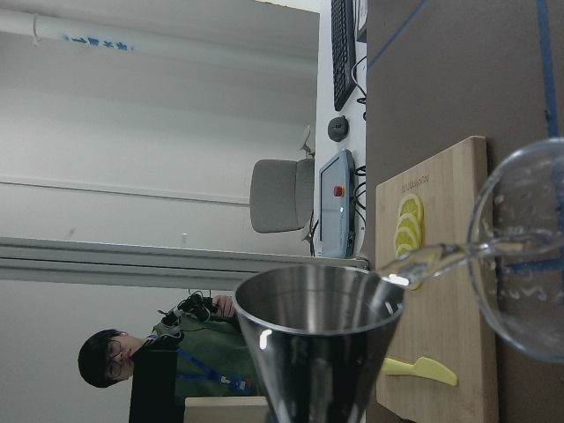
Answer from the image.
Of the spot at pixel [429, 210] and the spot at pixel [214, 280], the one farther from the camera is the spot at pixel [214, 280].
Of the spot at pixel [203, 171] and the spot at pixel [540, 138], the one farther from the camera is the spot at pixel [203, 171].
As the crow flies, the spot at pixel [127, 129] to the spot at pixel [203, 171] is 1.8 ft.
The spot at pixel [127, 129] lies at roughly 8.5 ft from the camera.
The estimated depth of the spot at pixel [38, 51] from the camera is 8.4 ft.
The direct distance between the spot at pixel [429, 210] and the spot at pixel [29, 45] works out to 9.6 ft.
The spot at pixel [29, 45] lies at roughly 8.4 ft from the camera.
